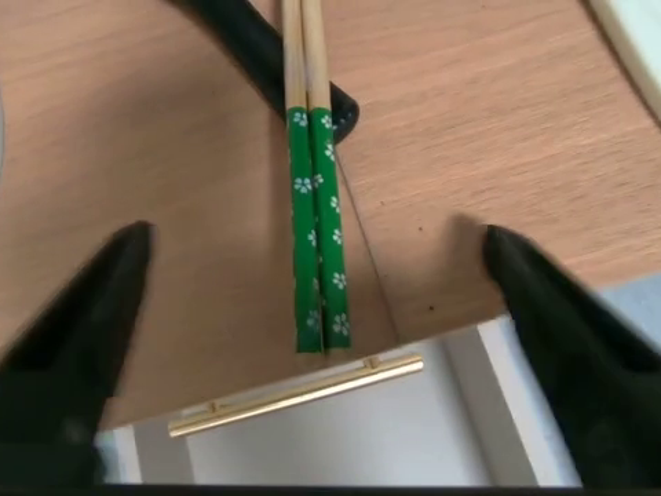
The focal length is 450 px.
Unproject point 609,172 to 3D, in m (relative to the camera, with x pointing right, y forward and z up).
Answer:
(0.097, 0.166, 0.026)

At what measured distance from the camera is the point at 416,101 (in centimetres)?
17.2

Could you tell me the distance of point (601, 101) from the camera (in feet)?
0.562

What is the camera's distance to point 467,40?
0.177 m

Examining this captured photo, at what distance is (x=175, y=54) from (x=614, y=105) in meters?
0.166

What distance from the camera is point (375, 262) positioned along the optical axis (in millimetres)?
157

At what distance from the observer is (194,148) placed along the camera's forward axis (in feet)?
0.559

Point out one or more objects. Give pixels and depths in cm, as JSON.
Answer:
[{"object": "black utensil handle", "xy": [260, 55], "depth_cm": 16.6}]

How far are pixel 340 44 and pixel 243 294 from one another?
0.103 m

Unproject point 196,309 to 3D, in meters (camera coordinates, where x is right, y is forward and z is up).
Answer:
(-0.048, 0.156, -0.022)

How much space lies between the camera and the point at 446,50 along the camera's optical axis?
0.577ft

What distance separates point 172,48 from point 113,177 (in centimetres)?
5.8

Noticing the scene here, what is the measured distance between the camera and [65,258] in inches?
6.33

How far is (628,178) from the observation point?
0.542ft

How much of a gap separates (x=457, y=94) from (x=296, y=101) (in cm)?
6.2
